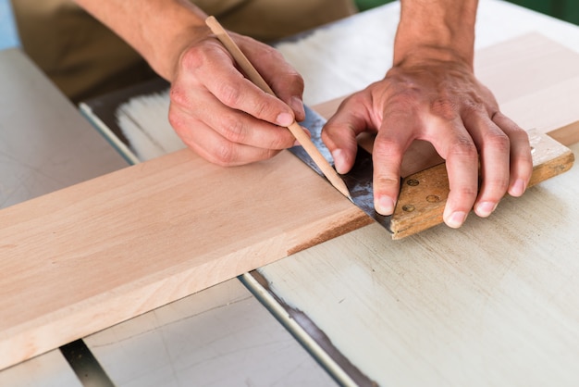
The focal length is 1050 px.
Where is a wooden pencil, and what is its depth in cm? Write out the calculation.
Pixel: (268, 90)
Edge pixels: (207, 18), (350, 199)
Size in pixels = √((350 - 207)² + (199 - 18)²) = 231 px
Real size ≈ 15.5 cm
Depth = focal length · real size / size in pixels = 1050 · 15.5 / 231 = 70.5 cm
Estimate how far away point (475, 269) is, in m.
0.63
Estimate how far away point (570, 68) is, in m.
0.83
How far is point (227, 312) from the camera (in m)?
0.62
